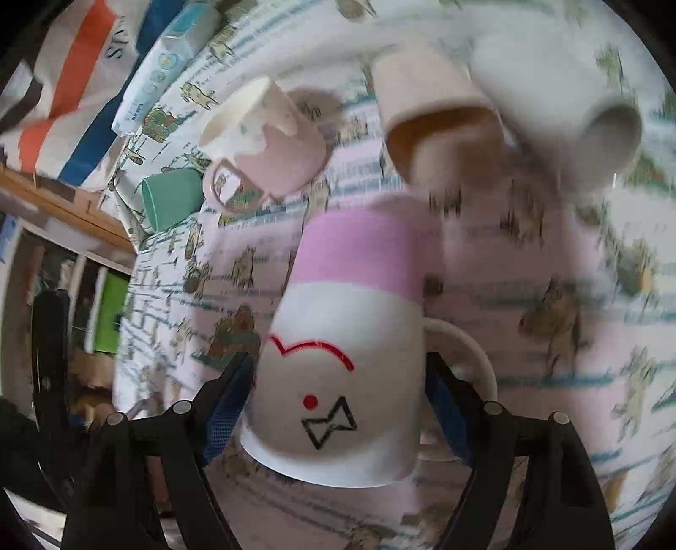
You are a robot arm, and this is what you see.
the spot at pixel (499, 379) camera depth: 10.7 centimeters
lens-to-white-and-pink cup at (351, 339) distance: 9.2 centimeters
camera-to-spot at pixel (459, 358) distance: 12.1 centimeters
the spot at pixel (167, 178) distance to camera: 30.4 centimeters
the spot at pixel (322, 119) z-depth: 24.3 centimeters
the spot at pixel (483, 141)–the white-and-pink cup at (351, 339) distance: 14.9 centimeters
closer one (the spot at pixel (321, 367), the spot at pixel (312, 212)): The spot at pixel (321, 367)
Distance (the spot at pixel (321, 367), the spot at pixel (312, 212)): 14.7 centimeters
